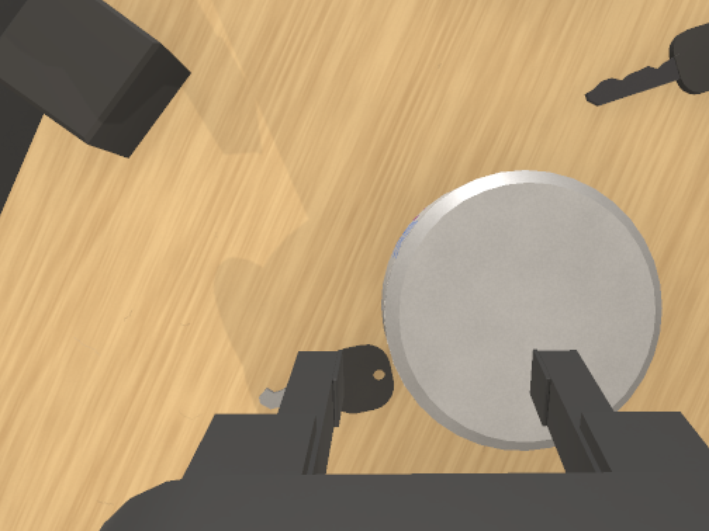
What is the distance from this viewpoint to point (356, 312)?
0.221m

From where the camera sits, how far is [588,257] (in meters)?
0.184

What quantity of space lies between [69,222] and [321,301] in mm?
86

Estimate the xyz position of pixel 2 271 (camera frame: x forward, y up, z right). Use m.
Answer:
(0.221, -0.002, -0.114)

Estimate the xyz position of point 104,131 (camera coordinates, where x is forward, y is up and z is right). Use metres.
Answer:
(0.190, 0.038, -0.070)

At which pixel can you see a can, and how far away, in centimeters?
(515, 299), 18.5 centimeters

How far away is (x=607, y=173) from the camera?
218mm

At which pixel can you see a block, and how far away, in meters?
[86,65], 0.183 meters

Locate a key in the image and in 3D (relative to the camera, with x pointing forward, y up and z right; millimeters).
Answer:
(682, 66), at (213, 69, 113)

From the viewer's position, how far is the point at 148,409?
0.731 feet

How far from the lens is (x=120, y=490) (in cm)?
22.4

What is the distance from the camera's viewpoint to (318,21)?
8.53 inches

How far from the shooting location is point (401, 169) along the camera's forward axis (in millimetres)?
219

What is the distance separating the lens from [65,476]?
0.224 meters
